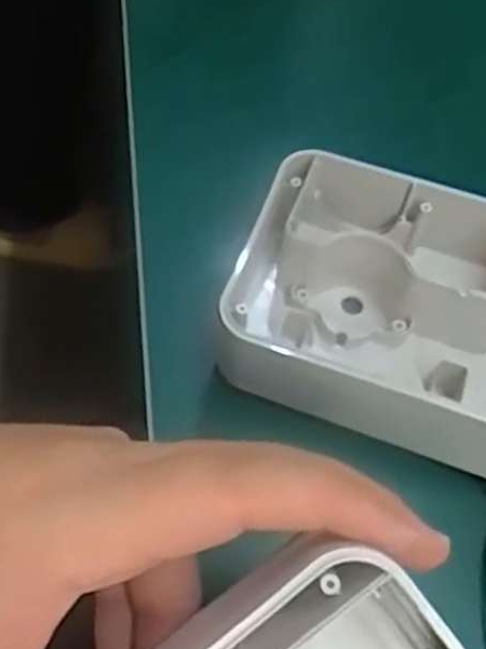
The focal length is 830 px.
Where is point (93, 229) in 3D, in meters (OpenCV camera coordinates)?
(-0.209, -0.134, 1.138)

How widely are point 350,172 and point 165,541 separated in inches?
7.59

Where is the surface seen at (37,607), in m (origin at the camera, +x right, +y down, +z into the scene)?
(-0.050, 0.067, 0.204)

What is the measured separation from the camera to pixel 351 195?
1.154ft

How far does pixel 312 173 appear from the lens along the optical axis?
0.34 metres

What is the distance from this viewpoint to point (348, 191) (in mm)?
351

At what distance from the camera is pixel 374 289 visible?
1.154 ft

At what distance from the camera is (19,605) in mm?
205

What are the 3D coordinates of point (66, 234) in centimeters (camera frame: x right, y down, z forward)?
(-25.0, -12.8, 114.8)

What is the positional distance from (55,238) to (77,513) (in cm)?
98.9

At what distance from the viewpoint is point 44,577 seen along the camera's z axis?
0.20 meters

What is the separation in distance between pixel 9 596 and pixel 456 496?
0.574ft

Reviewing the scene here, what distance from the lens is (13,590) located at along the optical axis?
0.20 metres

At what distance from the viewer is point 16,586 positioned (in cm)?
20.5

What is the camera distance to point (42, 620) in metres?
0.21

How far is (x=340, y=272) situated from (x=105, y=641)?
170mm
